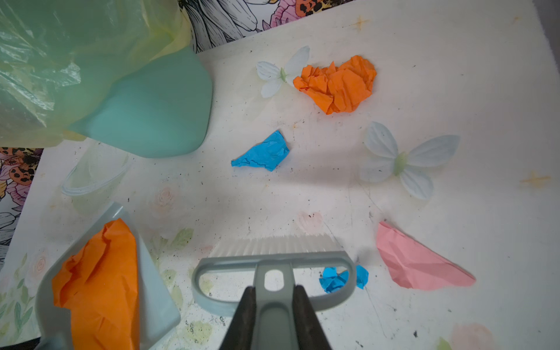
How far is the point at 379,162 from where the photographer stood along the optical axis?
0.263 metres

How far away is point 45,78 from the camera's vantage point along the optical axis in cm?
17.8

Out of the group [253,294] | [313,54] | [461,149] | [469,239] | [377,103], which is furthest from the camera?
[313,54]

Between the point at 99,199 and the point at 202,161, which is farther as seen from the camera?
the point at 99,199

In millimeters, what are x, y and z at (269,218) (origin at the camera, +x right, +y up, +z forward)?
(-8, -47, 297)

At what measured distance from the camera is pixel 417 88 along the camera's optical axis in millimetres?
270

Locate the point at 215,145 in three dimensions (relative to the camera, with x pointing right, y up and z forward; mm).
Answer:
(-111, 69, 368)

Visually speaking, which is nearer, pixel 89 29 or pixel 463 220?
pixel 89 29

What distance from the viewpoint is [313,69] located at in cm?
31.3

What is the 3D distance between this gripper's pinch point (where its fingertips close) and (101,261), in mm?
179

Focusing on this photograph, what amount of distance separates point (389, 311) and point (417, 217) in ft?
0.347

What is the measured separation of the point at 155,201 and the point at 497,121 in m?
0.530

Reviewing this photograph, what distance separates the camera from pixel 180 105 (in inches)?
12.34

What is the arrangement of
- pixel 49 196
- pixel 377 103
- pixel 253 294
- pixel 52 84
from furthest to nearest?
pixel 49 196 > pixel 377 103 > pixel 52 84 > pixel 253 294

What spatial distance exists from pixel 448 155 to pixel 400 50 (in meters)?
0.164

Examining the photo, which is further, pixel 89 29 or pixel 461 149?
pixel 461 149

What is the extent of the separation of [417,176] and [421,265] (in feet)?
0.320

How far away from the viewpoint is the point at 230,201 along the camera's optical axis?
32.7 centimetres

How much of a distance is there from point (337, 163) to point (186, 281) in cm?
29.4

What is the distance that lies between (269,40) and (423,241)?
1.340 feet

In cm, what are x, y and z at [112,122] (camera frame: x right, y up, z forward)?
(-21.9, 7.9, 26.5)

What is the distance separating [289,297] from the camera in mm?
83

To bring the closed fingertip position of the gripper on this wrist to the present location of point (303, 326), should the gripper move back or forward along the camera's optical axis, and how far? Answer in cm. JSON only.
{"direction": "back", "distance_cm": 3.1}

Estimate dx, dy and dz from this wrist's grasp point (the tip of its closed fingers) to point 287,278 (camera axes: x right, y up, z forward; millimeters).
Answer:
(7, 7, 2)

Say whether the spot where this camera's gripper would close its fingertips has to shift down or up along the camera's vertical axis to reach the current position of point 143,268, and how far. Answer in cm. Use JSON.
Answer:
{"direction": "down", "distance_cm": 2.1}

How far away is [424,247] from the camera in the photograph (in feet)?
0.730

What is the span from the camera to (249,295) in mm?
82
